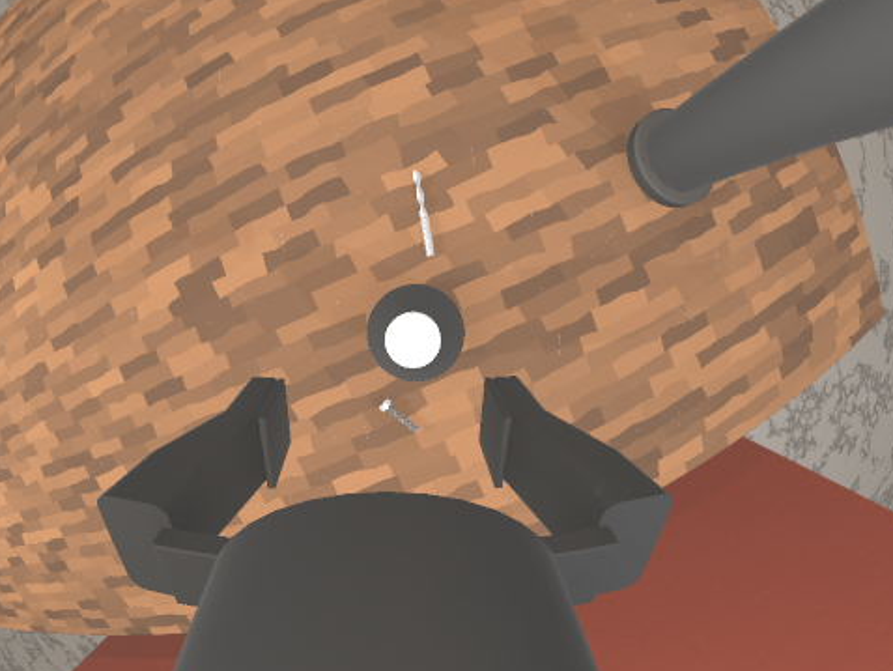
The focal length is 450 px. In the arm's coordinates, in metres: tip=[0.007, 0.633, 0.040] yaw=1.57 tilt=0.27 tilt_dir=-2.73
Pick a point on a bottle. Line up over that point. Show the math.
Bottle: pixel (415, 333)
Where the gripper would land: (405, 361)
Offset right in the image ~ 0.006 m
Offset up in the image ~ 0.015 m
Image right, in the arm's axes = (cos(yaw), sin(yaw)) = (cos(1.57), sin(1.57)) = (0.001, 1.000)
Image up, in the arm's axes = (-sin(yaw), cos(yaw)) = (-1.000, 0.001)
Move = offset right * image right + offset up * image up = 0.006 * (0.001, 1.000) + 0.015 * (-1.000, 0.001) = (-0.015, 0.006) m
Target = tip + move = (0.007, 0.633) + (-0.015, 0.006) = (-0.008, 0.639) m
Distance to move = sqrt((-0.015)**2 + 0.006**2) = 0.016 m
Lined up already (within 0.02 m)? 0.016 < 0.02, so yes
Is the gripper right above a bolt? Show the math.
Bolt: pixel (398, 415)
Where the gripper would land: (405, 361)
Offset right in the image ~ -0.012 m
Offset up in the image ~ -0.066 m
Image right, in the arm's axes = (cos(yaw), sin(yaw)) = (cos(1.57), sin(1.57)) = (0.001, 1.000)
Image up, in the arm's axes = (-sin(yaw), cos(yaw)) = (-1.000, 0.001)
Move = offset right * image right + offset up * image up = -0.012 * (0.001, 1.000) + (-0.066) * (-1.000, 0.001) = (0.066, -0.012) m
Target = tip + move = (0.007, 0.633) + (0.066, -0.012) = (0.073, 0.621) m
Distance to move = sqrt(0.066**2 + (-0.012)**2) = 0.067 m
Lined up (within 0.02 m)? 0.067 >= 0.02, so no
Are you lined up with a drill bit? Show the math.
Drill bit: pixel (423, 217)
Where the gripper would land: (405, 361)
Offset right in the image ~ 0.007 m
Offset up in the image ~ 0.097 m
Image right, in the arm's axes = (cos(yaw), sin(yaw)) = (cos(1.57), sin(1.57)) = (0.001, 1.000)
Image up, in the arm's axes = (-sin(yaw), cos(yaw)) = (-1.000, 0.001)
Move = offset right * image right + offset up * image up = 0.007 * (0.001, 1.000) + 0.097 * (-1.000, 0.001) = (-0.097, 0.007) m
Target = tip + move = (0.007, 0.633) + (-0.097, 0.007) = (-0.090, 0.640) m
Distance to move = sqrt((-0.097)**2 + 0.007**2) = 0.097 m
Lined up (within 0.02 m)? 0.097 >= 0.02, so no
